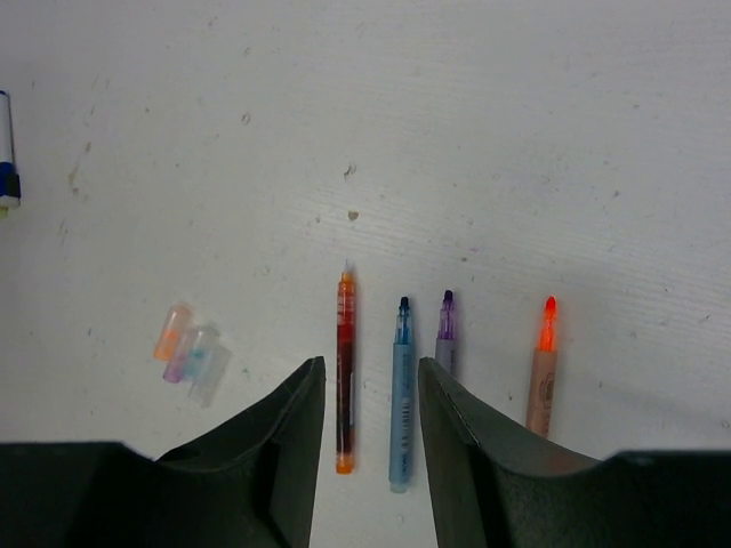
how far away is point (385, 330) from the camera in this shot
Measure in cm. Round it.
I'd say 26 centimetres.
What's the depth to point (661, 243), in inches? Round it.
Maybe 8 inches.
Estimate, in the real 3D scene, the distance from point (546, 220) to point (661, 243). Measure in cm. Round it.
I'd say 5 centimetres.
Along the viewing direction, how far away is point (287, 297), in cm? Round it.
28 centimetres from the camera.
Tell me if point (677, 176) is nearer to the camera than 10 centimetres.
no
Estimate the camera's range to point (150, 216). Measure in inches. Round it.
The camera is 13 inches from point (150, 216).
